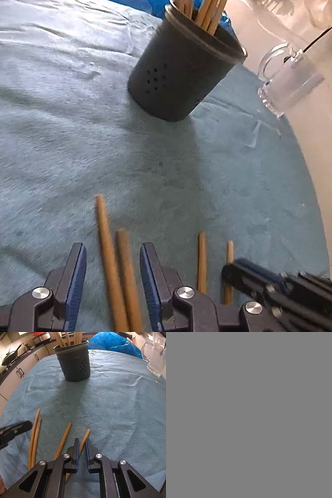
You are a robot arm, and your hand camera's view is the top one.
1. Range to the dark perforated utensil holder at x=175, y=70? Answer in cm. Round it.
Approximately 18 centimetres.
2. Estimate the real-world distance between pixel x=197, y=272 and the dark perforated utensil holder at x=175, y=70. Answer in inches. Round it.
Approximately 6 inches.
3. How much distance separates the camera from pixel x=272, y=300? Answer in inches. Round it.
Approximately 5 inches.
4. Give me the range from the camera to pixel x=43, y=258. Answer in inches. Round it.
Approximately 4 inches.
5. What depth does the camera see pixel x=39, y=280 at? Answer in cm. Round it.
Approximately 10 centimetres.
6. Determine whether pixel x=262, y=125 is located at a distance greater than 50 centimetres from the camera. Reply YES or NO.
NO.
